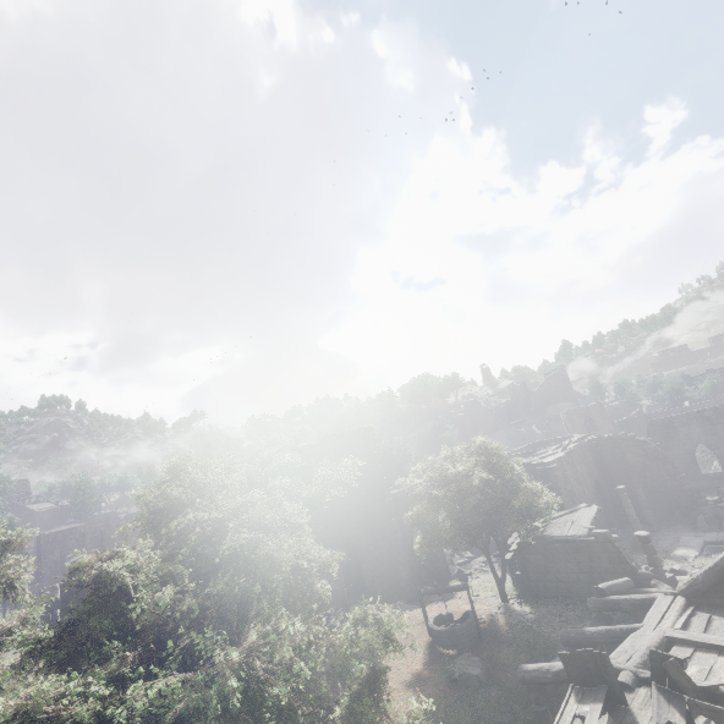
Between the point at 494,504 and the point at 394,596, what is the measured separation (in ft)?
29.5

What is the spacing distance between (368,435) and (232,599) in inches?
757

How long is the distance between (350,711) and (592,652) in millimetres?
5303

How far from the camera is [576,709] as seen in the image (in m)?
7.81

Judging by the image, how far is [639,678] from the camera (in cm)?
860

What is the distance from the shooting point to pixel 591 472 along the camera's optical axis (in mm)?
32568

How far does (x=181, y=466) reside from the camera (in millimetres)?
11375

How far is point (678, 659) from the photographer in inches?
301

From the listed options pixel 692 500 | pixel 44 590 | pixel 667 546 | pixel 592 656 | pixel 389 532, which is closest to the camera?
pixel 592 656

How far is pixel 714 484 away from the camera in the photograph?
36.4 m

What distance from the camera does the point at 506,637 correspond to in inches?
625

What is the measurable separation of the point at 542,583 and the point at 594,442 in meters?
20.3

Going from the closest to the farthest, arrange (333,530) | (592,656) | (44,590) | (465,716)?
1. (592,656)
2. (465,716)
3. (44,590)
4. (333,530)

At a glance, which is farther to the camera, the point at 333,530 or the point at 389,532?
the point at 389,532

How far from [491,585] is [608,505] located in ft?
51.2

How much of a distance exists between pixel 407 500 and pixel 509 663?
13420 millimetres

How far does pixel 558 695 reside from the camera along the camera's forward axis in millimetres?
12421

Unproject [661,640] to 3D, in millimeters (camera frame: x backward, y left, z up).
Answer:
(-9746, -7254, -6773)

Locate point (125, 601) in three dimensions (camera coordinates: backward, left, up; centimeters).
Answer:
(-730, 442, -447)

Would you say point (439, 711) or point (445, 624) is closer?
point (439, 711)

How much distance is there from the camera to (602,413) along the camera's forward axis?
214ft

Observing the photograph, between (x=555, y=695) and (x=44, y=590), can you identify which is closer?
(x=555, y=695)

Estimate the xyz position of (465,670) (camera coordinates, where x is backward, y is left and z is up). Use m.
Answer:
(-13.35, -3.45, -10.36)
